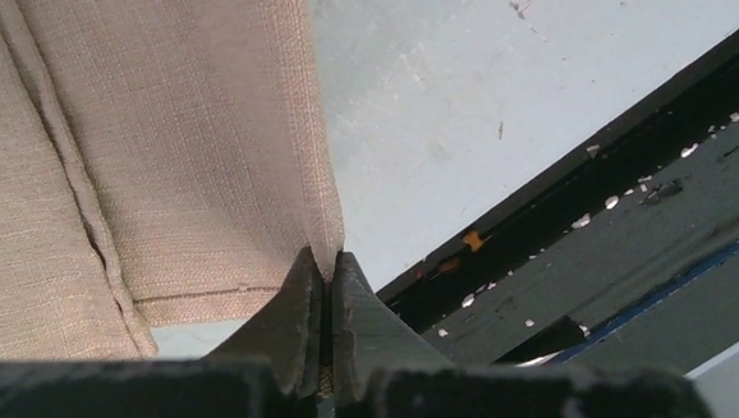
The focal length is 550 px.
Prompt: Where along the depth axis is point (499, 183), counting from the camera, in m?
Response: 0.202

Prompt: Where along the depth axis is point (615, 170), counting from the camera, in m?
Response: 0.213

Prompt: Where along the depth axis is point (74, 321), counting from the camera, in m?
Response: 0.175

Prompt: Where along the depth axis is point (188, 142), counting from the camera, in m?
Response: 0.151

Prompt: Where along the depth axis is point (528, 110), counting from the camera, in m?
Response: 0.189

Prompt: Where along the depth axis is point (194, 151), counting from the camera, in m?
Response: 0.152

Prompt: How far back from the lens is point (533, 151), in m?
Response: 0.198

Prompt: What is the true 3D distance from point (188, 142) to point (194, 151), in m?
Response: 0.003

